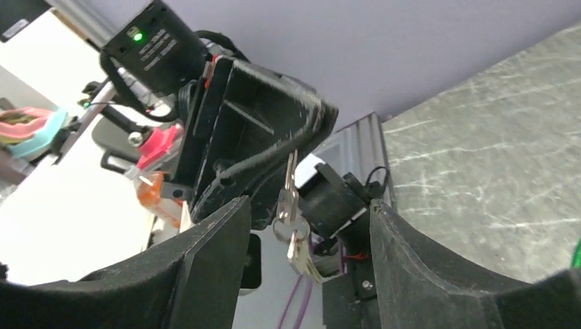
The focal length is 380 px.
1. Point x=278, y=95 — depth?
About 18.2 cm.
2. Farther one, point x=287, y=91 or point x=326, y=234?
Point x=326, y=234.
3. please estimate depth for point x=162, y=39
About 26.5 cm.
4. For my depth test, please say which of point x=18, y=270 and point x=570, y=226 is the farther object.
Point x=18, y=270.
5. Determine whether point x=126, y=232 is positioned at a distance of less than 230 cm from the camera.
No.
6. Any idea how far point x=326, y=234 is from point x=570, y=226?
About 28.0 cm.
